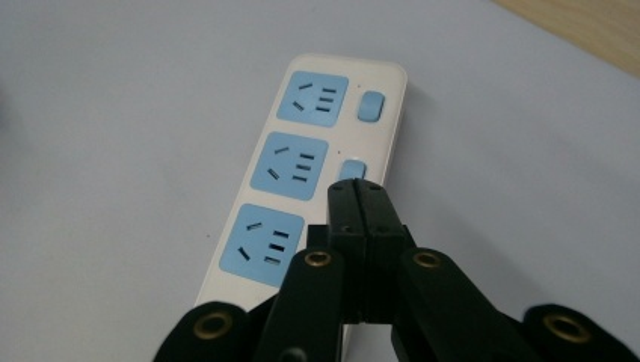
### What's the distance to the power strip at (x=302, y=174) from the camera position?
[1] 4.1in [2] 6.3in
2

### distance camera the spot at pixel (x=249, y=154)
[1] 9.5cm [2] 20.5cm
2

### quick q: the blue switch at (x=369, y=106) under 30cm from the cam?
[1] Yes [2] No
1

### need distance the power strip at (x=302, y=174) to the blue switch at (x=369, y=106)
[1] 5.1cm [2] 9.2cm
1

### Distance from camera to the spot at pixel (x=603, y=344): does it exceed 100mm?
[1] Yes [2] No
2

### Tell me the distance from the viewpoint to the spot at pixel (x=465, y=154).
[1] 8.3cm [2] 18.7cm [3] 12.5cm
2

